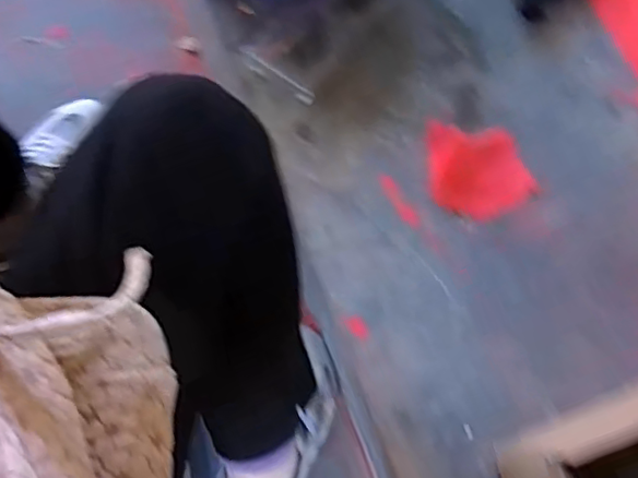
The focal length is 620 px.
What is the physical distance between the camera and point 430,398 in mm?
580

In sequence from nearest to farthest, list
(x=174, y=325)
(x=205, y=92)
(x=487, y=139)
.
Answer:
(x=205, y=92), (x=174, y=325), (x=487, y=139)

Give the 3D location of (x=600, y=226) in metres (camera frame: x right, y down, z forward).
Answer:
(0.270, -0.013, 0.616)

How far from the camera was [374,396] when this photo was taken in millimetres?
585

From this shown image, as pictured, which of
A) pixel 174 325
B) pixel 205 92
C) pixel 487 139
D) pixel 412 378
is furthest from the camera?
pixel 487 139

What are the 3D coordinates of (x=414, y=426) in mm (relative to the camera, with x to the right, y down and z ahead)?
(85, 168, 575)

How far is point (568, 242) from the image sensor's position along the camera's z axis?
61.9cm

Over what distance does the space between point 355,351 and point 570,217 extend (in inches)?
9.78

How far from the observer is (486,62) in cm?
67.7

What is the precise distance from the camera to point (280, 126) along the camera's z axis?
2.123 feet

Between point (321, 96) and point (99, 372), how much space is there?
0.408 m

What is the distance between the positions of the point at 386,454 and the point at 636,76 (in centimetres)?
45.8

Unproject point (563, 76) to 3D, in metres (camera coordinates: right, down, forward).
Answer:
(0.257, -0.172, 0.665)

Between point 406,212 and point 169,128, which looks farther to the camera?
point 406,212

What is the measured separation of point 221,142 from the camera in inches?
16.70

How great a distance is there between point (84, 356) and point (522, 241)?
0.440 m

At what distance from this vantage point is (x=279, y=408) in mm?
529

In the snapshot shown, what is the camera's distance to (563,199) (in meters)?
0.627

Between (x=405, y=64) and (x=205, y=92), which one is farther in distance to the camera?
(x=405, y=64)

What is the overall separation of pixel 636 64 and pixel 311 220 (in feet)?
1.242

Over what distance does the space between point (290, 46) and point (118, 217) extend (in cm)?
31.3

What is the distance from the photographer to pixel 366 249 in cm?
62.0

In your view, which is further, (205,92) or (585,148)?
(585,148)
